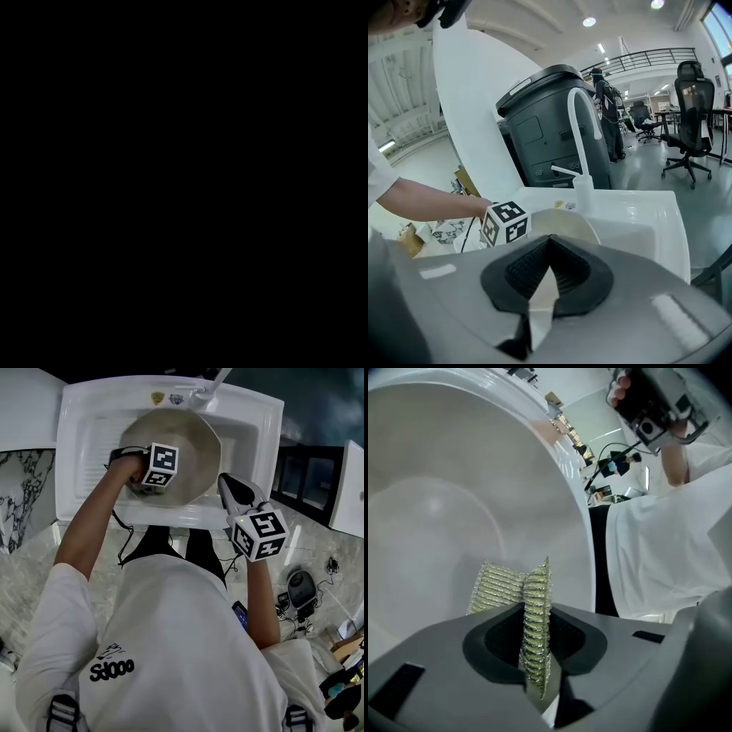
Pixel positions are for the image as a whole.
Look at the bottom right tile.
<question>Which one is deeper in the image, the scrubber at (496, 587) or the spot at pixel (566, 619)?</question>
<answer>the scrubber at (496, 587)</answer>
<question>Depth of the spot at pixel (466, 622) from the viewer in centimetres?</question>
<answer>5.3 cm</answer>
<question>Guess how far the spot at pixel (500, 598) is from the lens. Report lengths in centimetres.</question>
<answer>10.0 cm</answer>
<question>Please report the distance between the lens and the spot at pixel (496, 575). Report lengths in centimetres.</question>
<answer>10.8 cm</answer>
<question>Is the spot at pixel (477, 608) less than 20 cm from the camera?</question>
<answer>yes</answer>
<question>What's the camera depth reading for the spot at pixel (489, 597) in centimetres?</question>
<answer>9.8 cm</answer>
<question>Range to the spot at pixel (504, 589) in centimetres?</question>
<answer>10.4 cm</answer>
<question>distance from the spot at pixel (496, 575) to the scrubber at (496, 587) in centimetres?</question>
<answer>1.3 cm</answer>
